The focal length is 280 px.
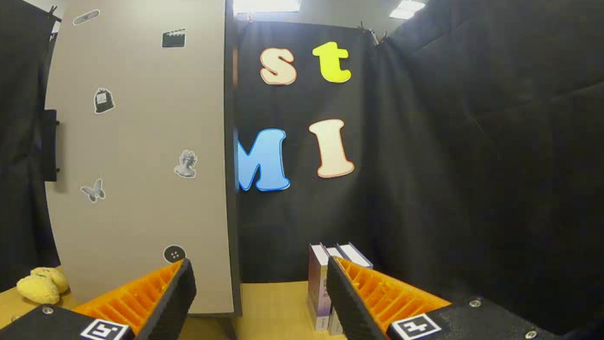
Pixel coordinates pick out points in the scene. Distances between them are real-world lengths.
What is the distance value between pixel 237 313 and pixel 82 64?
0.61m

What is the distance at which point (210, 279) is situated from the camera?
450mm

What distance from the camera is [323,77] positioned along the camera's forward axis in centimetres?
130.8

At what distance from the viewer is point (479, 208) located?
733mm

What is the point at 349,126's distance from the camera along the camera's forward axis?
1272 mm

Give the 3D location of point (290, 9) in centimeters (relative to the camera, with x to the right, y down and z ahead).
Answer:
(-6.6, -224.4, 287.5)

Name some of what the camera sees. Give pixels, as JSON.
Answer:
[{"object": "yellow soft toy", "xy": [43, 286]}]

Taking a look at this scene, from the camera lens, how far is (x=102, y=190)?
0.38 meters

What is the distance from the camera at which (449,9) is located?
0.75m

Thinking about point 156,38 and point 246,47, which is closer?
point 156,38

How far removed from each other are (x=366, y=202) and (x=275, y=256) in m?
0.47

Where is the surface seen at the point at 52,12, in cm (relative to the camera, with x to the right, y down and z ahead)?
(-142.5, -101.0, 82.3)

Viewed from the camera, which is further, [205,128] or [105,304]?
[205,128]

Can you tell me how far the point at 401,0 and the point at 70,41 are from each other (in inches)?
134.89

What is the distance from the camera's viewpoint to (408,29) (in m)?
1.06

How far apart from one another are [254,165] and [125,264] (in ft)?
2.66

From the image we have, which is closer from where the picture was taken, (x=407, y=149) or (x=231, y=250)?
(x=231, y=250)

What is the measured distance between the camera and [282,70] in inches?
49.98
